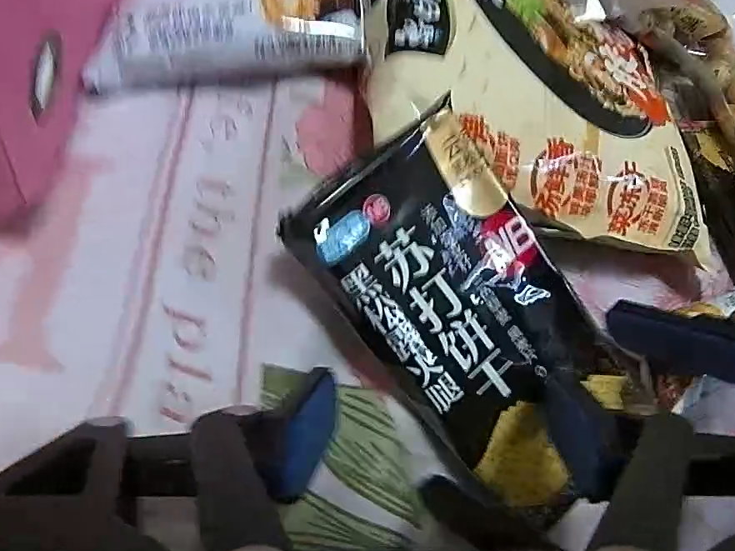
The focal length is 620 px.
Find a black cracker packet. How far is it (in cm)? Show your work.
Location: (415, 238)
Endpoints: (395, 381), (556, 268)
Apparent size = sqrt((556 - 395)^2 + (381 - 268)^2) = 197 px
Actual size: about 5.1 cm
Depth = focal length * actual size / apparent size = 620 * 5.1 / 197 = 16.1 cm
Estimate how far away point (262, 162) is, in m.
0.191
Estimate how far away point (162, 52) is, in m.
0.184
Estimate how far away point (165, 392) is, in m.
0.146
